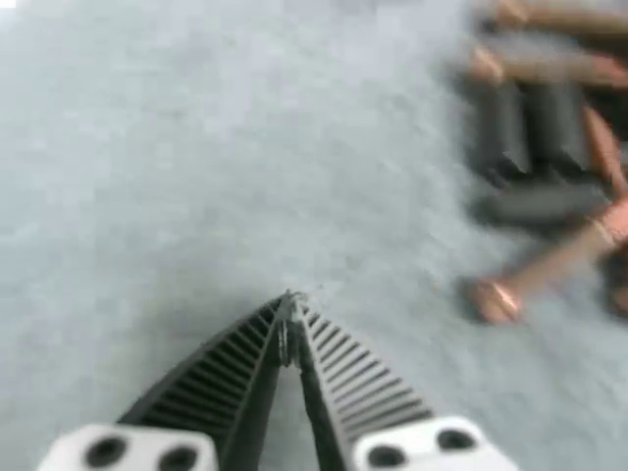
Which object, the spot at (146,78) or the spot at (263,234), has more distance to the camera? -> The spot at (146,78).
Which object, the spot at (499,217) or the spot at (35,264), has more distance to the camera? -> The spot at (35,264).
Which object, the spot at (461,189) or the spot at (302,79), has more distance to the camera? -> The spot at (302,79).
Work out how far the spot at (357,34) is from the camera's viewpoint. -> Approximately 0.218 metres.
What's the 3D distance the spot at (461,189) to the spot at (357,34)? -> Approximately 0.097 metres.
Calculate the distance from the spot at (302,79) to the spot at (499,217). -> Approximately 0.122 metres.
